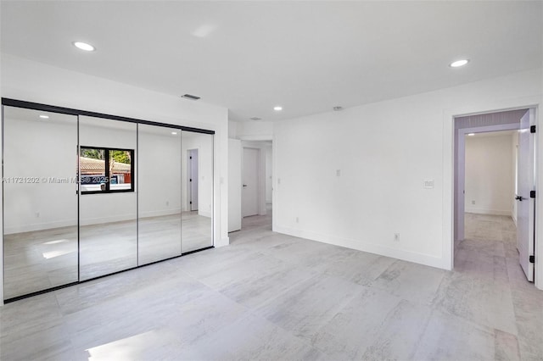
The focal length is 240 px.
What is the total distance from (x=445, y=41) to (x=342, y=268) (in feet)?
9.64

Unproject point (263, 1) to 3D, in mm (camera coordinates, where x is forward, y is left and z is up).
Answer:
(1699, 57, 1271)

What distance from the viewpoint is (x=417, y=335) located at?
206 cm

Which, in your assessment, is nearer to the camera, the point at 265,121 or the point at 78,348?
the point at 78,348

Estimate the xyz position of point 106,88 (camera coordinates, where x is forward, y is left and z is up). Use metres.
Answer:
(3.14, 2.16, 1.21)

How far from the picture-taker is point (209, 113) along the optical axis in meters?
4.33

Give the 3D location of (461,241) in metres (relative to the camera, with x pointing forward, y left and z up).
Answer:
(4.95, -3.91, -1.27)

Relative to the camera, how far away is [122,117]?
3.38m

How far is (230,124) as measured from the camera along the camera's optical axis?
226 inches

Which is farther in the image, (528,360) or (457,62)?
(457,62)

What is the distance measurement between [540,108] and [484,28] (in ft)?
5.70

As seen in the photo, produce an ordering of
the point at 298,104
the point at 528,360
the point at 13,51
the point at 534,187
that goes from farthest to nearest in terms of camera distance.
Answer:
the point at 298,104 → the point at 534,187 → the point at 13,51 → the point at 528,360

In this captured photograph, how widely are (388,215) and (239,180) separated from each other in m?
3.38

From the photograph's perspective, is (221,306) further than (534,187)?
No

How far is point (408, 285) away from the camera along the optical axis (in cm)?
299

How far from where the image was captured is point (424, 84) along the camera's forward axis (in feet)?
10.8

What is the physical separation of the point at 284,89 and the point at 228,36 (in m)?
1.48

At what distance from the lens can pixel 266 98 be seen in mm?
3920

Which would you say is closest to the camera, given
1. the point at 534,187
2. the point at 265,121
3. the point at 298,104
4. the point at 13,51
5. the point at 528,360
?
the point at 528,360

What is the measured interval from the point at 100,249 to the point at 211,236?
1.71m

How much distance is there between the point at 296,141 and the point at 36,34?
4.16m

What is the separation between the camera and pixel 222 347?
1.91 metres

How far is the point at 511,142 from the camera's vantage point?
7480mm
